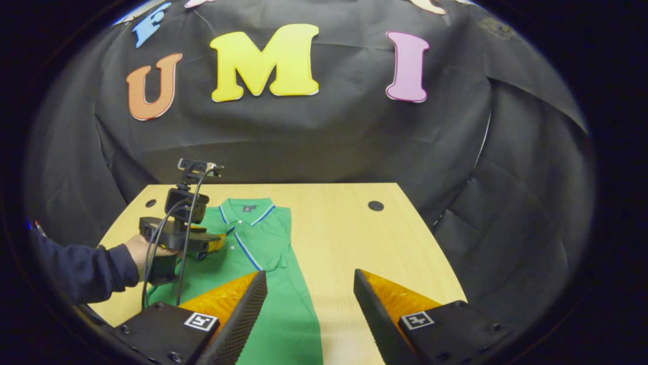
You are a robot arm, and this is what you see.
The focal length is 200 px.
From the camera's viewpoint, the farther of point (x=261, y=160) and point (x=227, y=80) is point (x=261, y=160).
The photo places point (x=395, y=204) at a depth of 0.627 m.
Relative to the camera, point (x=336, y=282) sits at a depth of 0.354 m.
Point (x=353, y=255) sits 0.426 m from the camera.
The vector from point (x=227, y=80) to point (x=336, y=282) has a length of 0.720 m.
